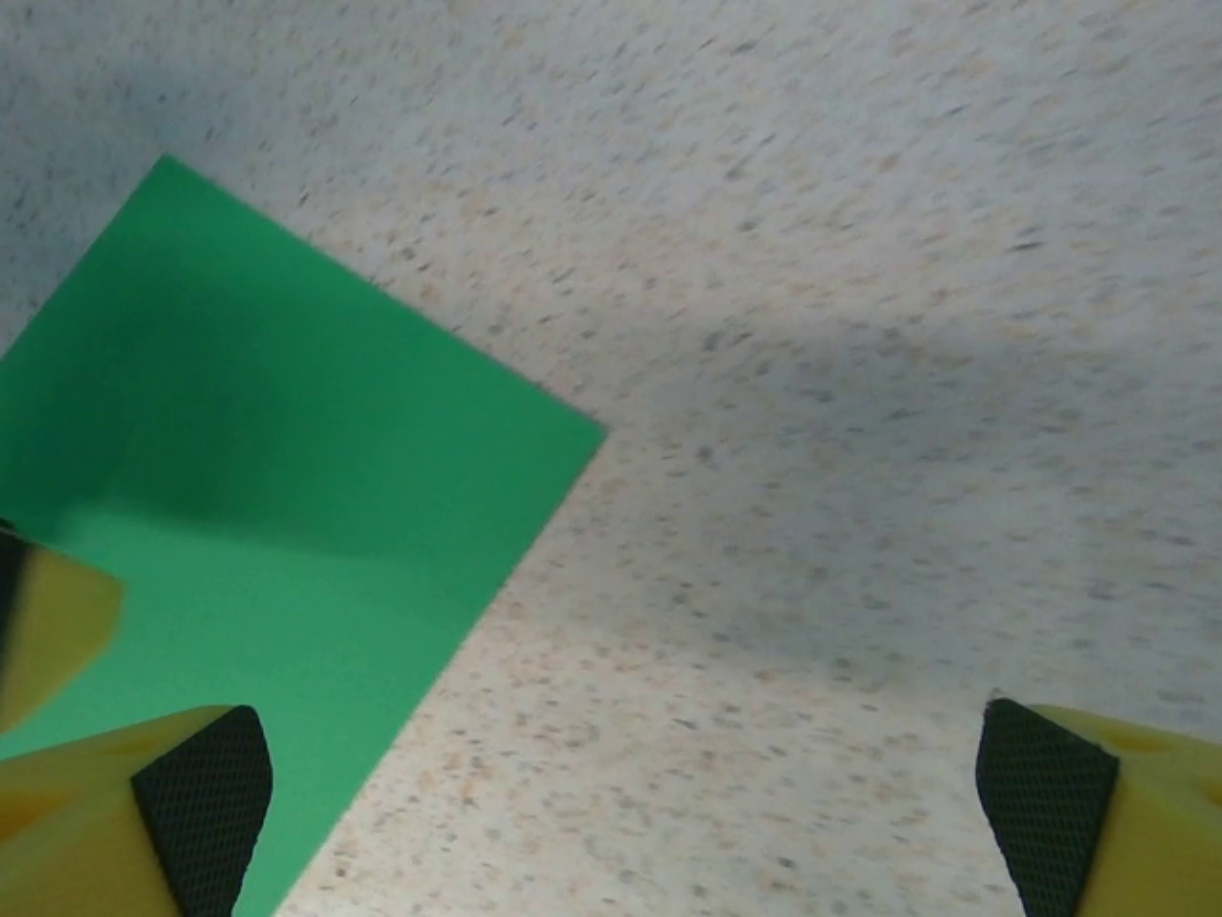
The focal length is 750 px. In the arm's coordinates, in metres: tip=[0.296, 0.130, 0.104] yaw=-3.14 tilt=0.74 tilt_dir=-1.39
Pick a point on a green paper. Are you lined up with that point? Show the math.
Green paper: at (312, 482)
Spot straight below the gripper: (687, 708)
Offset right in the picture ≈ -0.106 m
Offset up in the picture ≈ 0.062 m
Picture right, in the arm's axes = (cos(yaw), sin(yaw)) = (cos(-3.14), sin(-3.14)) = (-1.000, -0.002)
Picture up, in the arm's axes = (-sin(yaw), cos(yaw)) = (0.002, -1.000)
Move = offset right * picture right + offset up * picture up = -0.106 * (-1.000, -0.002) + 0.062 * (0.002, -1.000) = (0.106, -0.062) m
Target = tip + move = (0.296, 0.130) + (0.106, -0.062) = (0.402, 0.068) m
Distance to move = sqrt(0.106^2 + (-0.062)^2) = 0.123 m
Lined up (within 0.02 m)? 0.123 >= 0.02, so no
